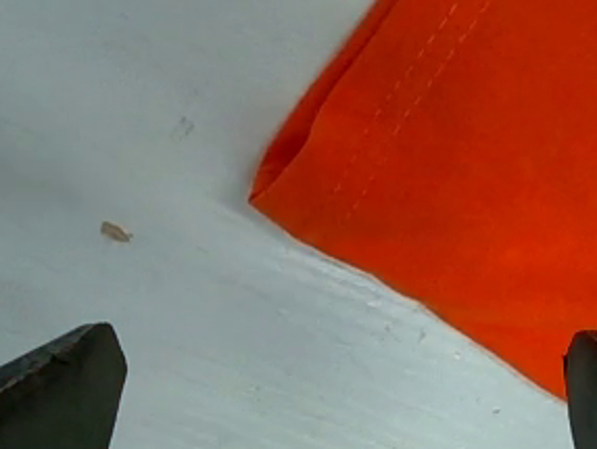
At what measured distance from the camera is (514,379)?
208mm

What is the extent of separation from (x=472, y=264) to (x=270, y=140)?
0.183 ft

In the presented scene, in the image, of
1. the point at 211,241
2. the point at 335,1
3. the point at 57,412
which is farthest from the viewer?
the point at 211,241

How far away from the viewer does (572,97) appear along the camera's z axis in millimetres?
178

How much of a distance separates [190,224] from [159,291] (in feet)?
0.062

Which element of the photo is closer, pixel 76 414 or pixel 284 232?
pixel 76 414

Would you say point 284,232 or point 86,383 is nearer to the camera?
point 86,383

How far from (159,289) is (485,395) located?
8.7 centimetres

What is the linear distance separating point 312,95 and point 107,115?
0.143 ft

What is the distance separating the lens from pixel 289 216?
6.98 inches

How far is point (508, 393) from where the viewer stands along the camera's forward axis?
210mm

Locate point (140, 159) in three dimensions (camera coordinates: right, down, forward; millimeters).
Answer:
(-34, -14, 183)

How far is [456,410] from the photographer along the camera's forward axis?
211mm

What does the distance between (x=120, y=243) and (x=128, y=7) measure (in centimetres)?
5.2

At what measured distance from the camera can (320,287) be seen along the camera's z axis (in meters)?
0.196

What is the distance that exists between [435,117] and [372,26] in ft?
0.078

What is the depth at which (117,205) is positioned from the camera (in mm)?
187

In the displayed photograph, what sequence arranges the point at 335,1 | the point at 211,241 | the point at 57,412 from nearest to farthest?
1. the point at 57,412
2. the point at 335,1
3. the point at 211,241

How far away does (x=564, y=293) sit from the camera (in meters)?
0.196

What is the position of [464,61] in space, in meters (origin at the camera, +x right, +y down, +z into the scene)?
(0.036, -0.035, 0.174)

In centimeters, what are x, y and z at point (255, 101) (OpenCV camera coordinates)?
(-0.9, -2.6, 17.8)

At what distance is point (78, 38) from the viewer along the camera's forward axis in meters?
0.173

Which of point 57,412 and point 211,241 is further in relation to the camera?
point 211,241
